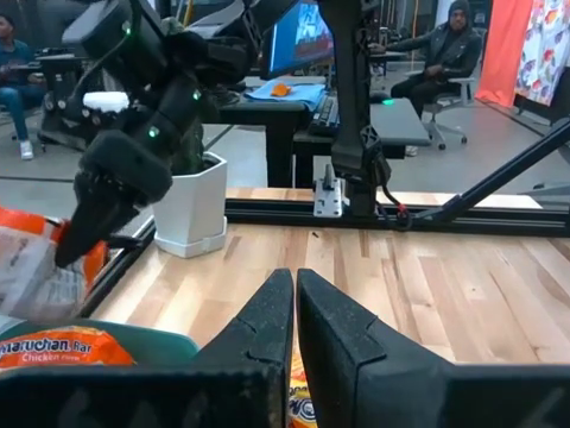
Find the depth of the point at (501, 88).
Around 210.7 inches.
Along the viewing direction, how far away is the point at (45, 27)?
Depth: 143.4 inches.
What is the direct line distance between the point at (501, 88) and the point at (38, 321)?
Roughly 243.8 inches.
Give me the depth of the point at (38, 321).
Close to 11.5 inches.
